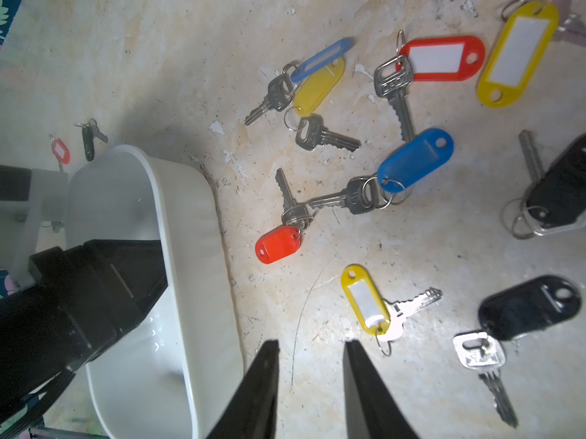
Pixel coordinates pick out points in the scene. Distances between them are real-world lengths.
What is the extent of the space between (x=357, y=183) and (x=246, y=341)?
17.2 centimetres

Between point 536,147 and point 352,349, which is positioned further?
point 536,147

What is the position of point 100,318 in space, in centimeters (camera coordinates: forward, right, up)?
(15.9, -12.1, -5.8)

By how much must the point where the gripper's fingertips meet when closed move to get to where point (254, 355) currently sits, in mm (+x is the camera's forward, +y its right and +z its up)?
(138, -39, -69)

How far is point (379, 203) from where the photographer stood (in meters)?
0.167

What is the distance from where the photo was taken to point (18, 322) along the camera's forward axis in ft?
0.454

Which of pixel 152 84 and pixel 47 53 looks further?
pixel 47 53

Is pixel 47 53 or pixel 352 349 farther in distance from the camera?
pixel 47 53

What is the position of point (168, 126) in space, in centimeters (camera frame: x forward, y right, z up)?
(26.9, -13.5, 9.4)

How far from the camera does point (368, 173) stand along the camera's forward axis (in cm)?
17.1

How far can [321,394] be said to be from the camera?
0.201 metres

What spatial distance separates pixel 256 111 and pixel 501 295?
0.689ft

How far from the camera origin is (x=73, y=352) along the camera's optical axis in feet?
0.494

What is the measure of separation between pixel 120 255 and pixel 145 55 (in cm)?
22.5

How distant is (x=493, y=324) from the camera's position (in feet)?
0.463

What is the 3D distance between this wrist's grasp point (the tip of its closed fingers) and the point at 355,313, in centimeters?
9.3

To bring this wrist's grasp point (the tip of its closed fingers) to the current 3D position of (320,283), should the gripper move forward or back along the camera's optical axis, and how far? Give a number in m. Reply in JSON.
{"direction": "forward", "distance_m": 0.099}

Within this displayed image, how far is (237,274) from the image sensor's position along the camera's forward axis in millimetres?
236

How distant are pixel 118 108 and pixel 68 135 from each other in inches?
5.55

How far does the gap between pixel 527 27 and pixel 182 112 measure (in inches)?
10.71

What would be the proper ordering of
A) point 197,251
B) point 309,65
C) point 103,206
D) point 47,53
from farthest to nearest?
point 47,53 → point 103,206 → point 197,251 → point 309,65

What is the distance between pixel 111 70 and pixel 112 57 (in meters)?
0.014

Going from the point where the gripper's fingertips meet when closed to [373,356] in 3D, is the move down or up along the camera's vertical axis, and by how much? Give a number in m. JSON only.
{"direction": "down", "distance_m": 0.043}

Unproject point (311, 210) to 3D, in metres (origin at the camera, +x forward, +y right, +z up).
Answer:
(0.193, 0.015, 0.007)

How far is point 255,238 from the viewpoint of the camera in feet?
0.731

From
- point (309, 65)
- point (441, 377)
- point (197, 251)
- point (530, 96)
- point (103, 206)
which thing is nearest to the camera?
point (530, 96)

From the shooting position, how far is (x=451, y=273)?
0.151m
